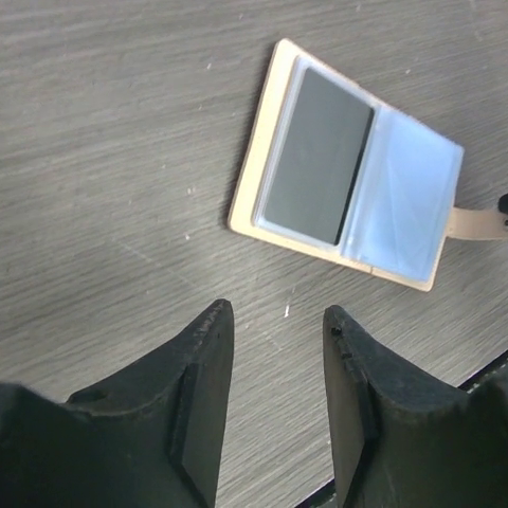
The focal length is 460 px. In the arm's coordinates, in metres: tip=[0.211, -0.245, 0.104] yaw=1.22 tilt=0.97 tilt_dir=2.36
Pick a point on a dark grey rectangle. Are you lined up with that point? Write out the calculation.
Dark grey rectangle: pixel (312, 180)
Going straight down, the gripper lands at: (182, 289)
Error right in the picture ≈ 0.070 m
Error up in the picture ≈ 0.056 m
Picture right, in the arm's axes = (cos(yaw), sin(yaw)) = (cos(1.22), sin(1.22)) = (0.344, 0.939)
Picture up, in the arm's axes = (-sin(yaw), cos(yaw)) = (-0.939, 0.344)
Move = error right * picture right + error up * picture up = 0.070 * (0.344, 0.939) + 0.056 * (-0.939, 0.344) = (-0.029, 0.085) m
Target = tip + move = (0.211, -0.245) + (-0.029, 0.085) = (0.182, -0.160) m
Length of the move = sqrt((-0.029)^2 + 0.085^2) = 0.090 m
Lined up (within 0.02 m)? 0.090 >= 0.02, so no
